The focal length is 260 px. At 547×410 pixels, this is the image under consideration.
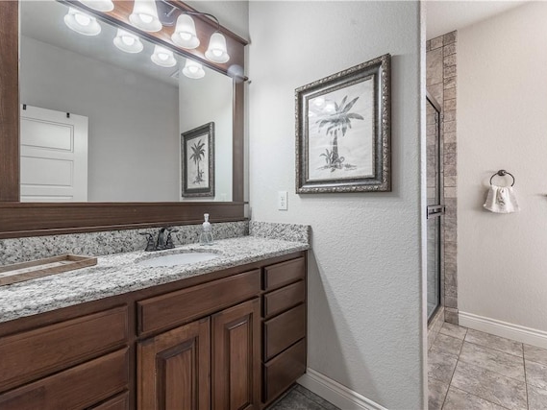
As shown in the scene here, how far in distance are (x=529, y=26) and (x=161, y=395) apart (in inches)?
137

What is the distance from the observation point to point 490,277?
2.37 m

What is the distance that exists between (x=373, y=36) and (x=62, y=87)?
159 centimetres

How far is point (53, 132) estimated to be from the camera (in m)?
1.19

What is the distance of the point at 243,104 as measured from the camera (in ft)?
6.62

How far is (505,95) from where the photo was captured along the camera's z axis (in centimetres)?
229

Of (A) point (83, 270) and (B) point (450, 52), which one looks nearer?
(A) point (83, 270)

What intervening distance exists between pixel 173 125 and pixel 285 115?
2.45ft

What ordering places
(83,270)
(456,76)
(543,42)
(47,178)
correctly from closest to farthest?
(83,270), (47,178), (543,42), (456,76)

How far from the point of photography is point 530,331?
7.14ft

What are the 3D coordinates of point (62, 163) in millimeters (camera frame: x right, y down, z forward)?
(-1013, -198, 1222)

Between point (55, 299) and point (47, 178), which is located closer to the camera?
point (55, 299)

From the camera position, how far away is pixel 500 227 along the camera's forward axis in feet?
7.62

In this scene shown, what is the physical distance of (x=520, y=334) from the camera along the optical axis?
221 cm

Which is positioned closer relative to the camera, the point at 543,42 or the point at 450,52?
the point at 543,42

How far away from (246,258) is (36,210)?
3.14ft

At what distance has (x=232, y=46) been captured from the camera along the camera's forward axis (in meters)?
1.96

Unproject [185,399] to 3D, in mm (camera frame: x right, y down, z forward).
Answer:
(-345, 757, 1002)

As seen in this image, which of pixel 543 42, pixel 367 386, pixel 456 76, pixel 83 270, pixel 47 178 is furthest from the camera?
pixel 456 76

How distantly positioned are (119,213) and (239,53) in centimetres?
148

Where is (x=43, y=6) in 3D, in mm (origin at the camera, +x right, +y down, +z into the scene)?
(-1049, -907, 1156)

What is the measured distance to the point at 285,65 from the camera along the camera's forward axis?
1790 millimetres

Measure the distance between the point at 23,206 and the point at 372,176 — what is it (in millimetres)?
1637
